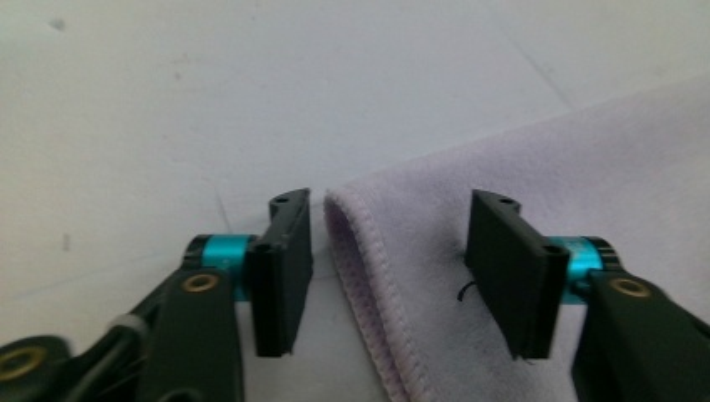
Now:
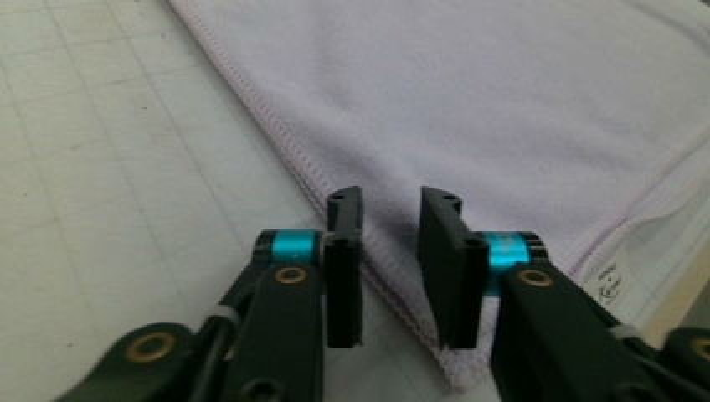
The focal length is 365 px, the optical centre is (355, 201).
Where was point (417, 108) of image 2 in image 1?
out of view
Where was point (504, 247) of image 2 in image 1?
moved
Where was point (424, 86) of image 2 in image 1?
out of view
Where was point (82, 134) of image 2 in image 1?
out of view
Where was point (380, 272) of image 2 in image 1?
moved
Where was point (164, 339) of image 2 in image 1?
on the gripper
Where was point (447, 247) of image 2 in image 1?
on the gripper
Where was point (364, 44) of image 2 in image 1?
out of view
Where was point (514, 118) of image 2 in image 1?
out of view
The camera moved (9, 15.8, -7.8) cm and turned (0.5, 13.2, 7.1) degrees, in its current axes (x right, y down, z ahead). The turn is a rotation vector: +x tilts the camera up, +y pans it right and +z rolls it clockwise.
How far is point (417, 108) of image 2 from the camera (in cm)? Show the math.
In image 1: out of view, so can't triangulate
Depth ≈ 15.1 cm
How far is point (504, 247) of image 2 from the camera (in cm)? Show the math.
In image 1: it moved, so can't triangulate
Depth ≈ 7.9 cm
